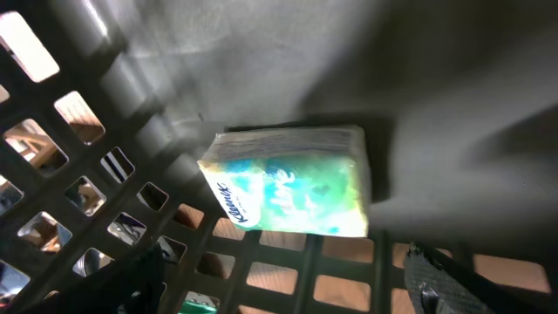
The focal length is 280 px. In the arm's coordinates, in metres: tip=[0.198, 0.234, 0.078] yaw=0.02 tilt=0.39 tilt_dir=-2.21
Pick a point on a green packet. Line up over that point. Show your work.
Green packet: at (288, 175)
Where the gripper would land: (299, 181)
Gap right in the image ≈ -0.006 m
Gap up in the image ≈ 0.001 m
Image right, in the arm's axes = (cos(yaw), sin(yaw)) = (cos(0.02), sin(0.02)) = (1.000, 0.020)
Image up, in the arm's axes = (-sin(yaw), cos(yaw)) = (-0.020, 1.000)
Move = gap right × image right + gap up × image up = -0.006 × (1.000, 0.020) + 0.001 × (-0.020, 1.000) = (-0.006, 0.001) m
Goal = tip + move = (0.198, 0.234) + (-0.006, 0.001) = (0.192, 0.235) m
Distance to move = √((-0.006)² + 0.001²) = 0.006 m
Lined up before moving (within 0.02 m)? 0.006 < 0.02, so yes
